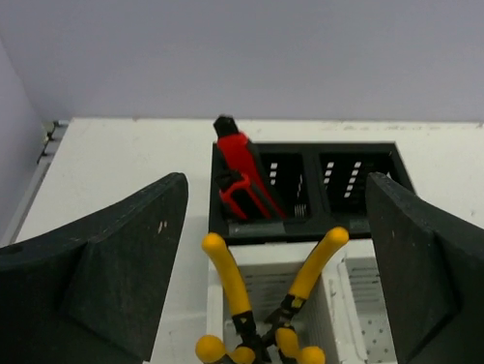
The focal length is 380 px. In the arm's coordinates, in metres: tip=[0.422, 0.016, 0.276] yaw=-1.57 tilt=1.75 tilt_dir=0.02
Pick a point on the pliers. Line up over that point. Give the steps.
Pliers: at (251, 352)
Spot straight below the gripper: (257, 346)
Error right in the image ≈ -0.004 m
Error up in the image ≈ -0.006 m
Image right, in the arm's axes = (cos(yaw), sin(yaw)) = (cos(-1.57), sin(-1.57)) = (0.001, -1.000)
Image up, in the arm's axes = (-sin(yaw), cos(yaw)) = (1.000, 0.001)
Move = error right · image right + error up · image up = -0.004 · (0.001, -1.000) + (-0.006) · (1.000, 0.001) = (-0.006, 0.004) m
New position = tip + move = (0.422, 0.016) + (-0.006, 0.004) = (0.416, 0.020) m
Distance to move = √((-0.006)² + 0.004²) = 0.007 m
Lined up already (within 0.02 m)? 0.007 < 0.02, so yes
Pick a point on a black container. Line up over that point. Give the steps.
Black container: at (318, 202)
Spot straight below the gripper: (257, 346)
Error right in the image ≈ 0.044 m
Error up in the image ≈ 0.109 m
Image right, in the arm's axes = (cos(yaw), sin(yaw)) = (cos(-1.57), sin(-1.57)) = (0.001, -1.000)
Image up, in the arm's axes = (-sin(yaw), cos(yaw)) = (1.000, 0.001)
Move = error right · image right + error up · image up = 0.044 · (0.001, -1.000) + 0.109 · (1.000, 0.001) = (0.109, -0.044) m
New position = tip + move = (0.422, 0.016) + (0.109, -0.044) = (0.531, -0.028) m
Distance to move = √(0.109² + (-0.044)²) = 0.118 m
Lined up already (within 0.02 m)? 0.118 ≥ 0.02, so no
